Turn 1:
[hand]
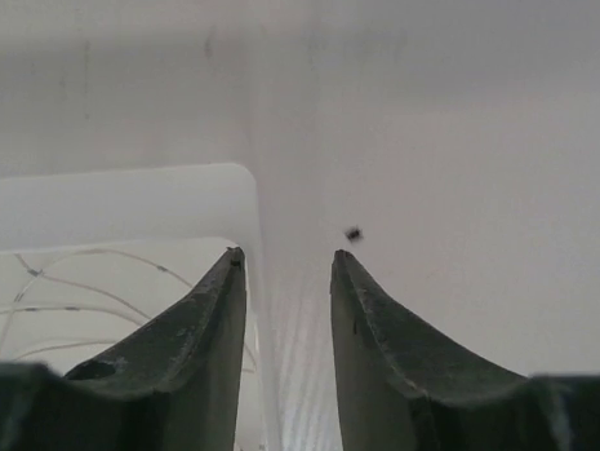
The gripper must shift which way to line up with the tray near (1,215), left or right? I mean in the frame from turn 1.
left
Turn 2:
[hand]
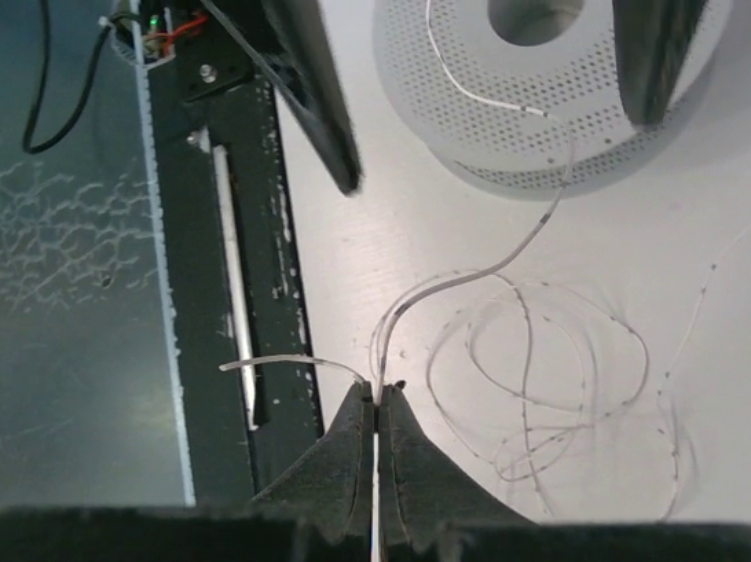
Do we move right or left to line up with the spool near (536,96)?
right
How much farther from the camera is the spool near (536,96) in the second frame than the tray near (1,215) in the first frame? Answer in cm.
13.3 cm
